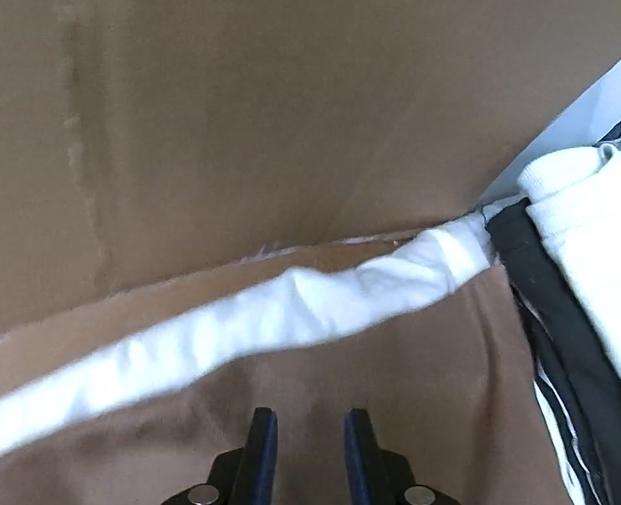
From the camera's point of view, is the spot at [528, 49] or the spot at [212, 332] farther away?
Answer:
The spot at [212, 332]
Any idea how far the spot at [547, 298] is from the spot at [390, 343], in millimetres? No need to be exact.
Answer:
106 millimetres
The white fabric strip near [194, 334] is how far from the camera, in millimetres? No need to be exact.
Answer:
165 millimetres
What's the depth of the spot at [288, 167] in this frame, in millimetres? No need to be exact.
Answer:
140 millimetres
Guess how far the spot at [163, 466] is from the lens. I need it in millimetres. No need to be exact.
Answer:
133 millimetres
